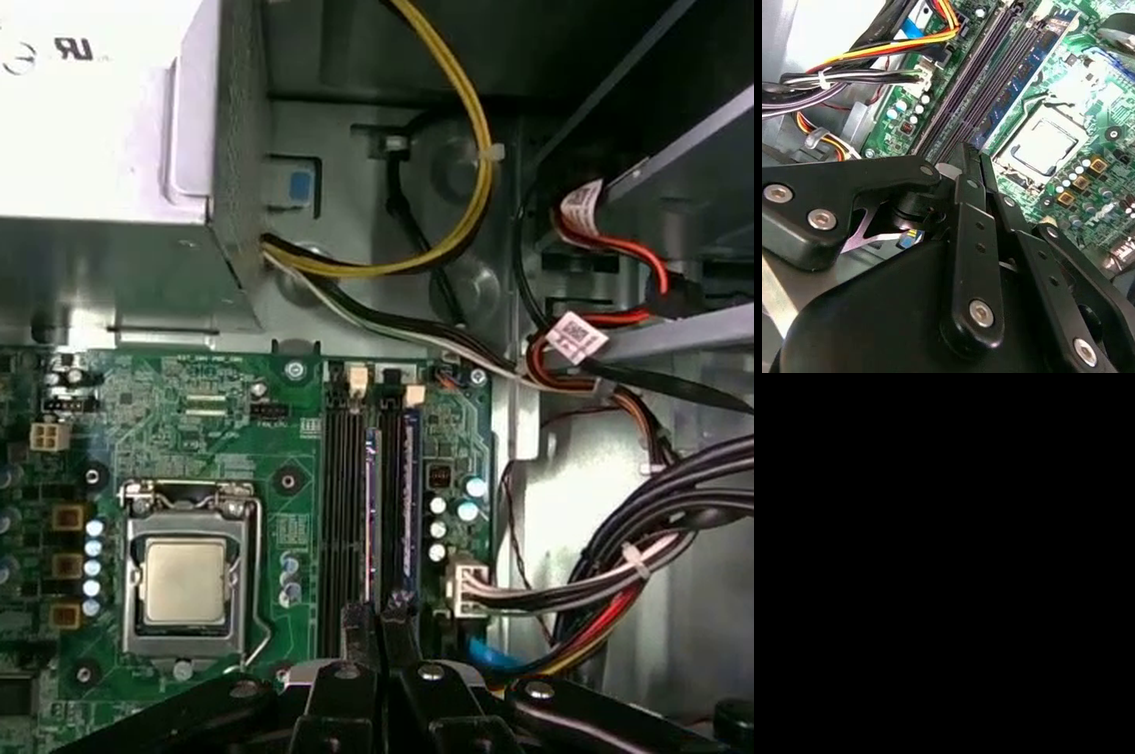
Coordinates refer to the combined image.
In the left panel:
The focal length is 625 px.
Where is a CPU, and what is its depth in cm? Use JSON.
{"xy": [187, 580], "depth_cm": 23.3}
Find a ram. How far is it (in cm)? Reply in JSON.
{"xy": [372, 503], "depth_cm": 23.8}
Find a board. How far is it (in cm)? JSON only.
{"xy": [201, 415], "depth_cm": 24.2}
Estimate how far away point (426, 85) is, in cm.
24.3
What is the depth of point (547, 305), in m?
0.26
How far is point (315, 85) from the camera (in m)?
0.25
